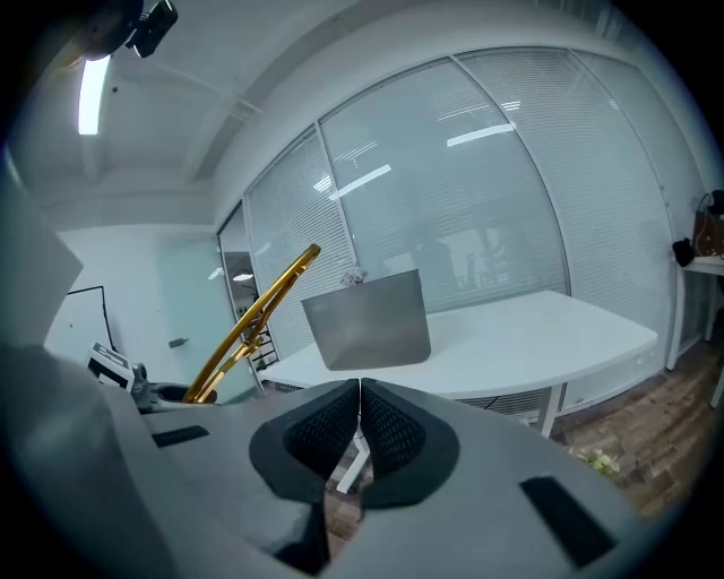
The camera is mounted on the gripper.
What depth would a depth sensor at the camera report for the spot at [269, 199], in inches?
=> 51.4in
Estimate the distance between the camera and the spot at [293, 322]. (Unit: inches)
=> 53.0in
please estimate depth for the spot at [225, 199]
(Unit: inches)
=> 65.5in
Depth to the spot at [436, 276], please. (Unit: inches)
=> 31.7in
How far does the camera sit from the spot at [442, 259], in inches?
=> 30.6in
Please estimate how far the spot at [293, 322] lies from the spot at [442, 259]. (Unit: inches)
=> 47.0in
